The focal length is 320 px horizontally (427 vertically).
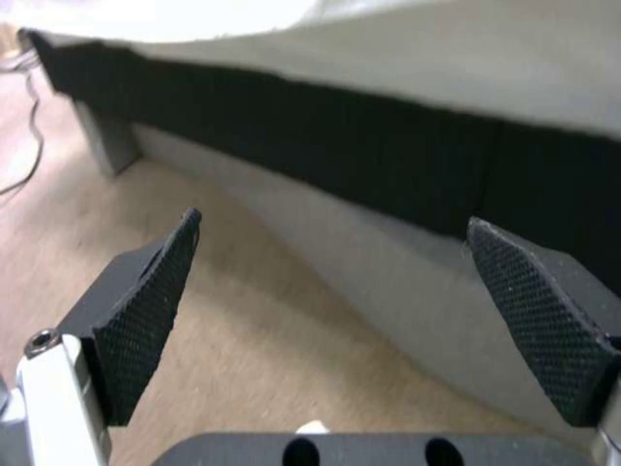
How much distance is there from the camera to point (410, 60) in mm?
270

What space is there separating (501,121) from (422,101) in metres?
0.07

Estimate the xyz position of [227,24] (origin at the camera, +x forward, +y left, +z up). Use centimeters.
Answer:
(31.8, 8.6, 15.9)

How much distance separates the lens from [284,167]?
1.496ft

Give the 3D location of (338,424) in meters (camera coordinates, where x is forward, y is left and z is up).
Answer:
(0.434, -0.037, -0.200)

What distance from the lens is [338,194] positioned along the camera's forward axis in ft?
1.38

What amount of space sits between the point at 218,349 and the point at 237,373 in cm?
5.0

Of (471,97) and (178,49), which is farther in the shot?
(178,49)

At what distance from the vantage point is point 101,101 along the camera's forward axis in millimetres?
683

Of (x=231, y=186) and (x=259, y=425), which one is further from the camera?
(x=231, y=186)

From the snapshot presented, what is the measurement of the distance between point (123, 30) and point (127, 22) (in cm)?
1.1

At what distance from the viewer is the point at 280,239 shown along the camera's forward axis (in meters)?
0.62

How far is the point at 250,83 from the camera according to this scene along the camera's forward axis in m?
0.41

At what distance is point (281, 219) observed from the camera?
0.58 meters

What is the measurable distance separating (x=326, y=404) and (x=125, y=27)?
1.547 ft

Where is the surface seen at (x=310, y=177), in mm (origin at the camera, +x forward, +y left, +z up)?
(437, 2, 57)

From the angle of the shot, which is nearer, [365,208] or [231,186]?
[365,208]

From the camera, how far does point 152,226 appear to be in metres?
0.69

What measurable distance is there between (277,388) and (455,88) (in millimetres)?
376

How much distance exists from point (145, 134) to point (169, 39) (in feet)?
1.79

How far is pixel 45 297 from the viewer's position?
0.60 m

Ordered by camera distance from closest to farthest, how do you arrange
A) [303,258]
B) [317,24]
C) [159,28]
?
1. [317,24]
2. [159,28]
3. [303,258]

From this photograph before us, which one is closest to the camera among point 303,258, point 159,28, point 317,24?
point 317,24
